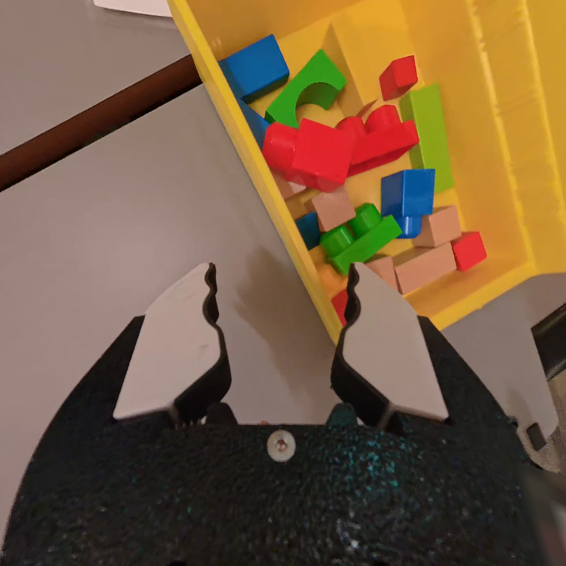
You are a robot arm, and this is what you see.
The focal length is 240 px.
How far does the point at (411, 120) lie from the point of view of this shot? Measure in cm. 21.2 cm
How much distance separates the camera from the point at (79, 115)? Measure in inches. 7.1 in
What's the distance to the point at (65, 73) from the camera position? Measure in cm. 17.5 cm
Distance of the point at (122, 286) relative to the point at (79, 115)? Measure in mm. 134 mm
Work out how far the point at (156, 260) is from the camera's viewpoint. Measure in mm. 209 mm
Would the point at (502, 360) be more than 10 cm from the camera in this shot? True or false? True
